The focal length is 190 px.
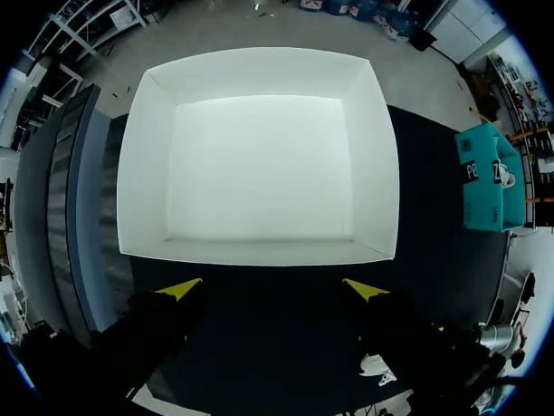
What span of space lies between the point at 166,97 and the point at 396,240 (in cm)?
47.3

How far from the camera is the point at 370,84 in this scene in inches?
9.04

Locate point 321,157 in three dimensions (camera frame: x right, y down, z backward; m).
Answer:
(0.086, -0.097, -0.350)

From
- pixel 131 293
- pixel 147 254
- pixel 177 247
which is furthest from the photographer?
pixel 131 293

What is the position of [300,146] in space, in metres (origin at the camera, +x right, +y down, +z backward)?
(0.044, -0.117, -0.349)

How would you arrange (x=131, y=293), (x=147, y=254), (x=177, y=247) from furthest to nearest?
(x=131, y=293) > (x=177, y=247) > (x=147, y=254)

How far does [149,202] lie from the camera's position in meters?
0.283

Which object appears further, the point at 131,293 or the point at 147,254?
the point at 131,293

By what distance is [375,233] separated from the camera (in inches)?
10.46

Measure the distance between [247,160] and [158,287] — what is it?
1.106 ft

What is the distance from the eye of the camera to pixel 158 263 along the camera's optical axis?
34.1 cm

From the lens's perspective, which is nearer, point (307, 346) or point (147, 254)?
point (147, 254)

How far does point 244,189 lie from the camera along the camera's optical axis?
346 millimetres

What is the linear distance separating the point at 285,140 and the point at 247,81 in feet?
0.457

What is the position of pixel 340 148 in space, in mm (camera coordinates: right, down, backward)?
(126, -118, -351)

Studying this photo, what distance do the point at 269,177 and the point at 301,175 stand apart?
0.198 feet

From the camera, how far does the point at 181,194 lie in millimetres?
342

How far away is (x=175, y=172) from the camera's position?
0.342 metres

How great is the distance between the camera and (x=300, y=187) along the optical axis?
34.8 cm

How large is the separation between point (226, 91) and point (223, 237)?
0.291 m

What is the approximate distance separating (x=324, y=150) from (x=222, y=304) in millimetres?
367

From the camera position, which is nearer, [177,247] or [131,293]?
[177,247]

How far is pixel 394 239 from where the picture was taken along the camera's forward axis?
21.3 centimetres
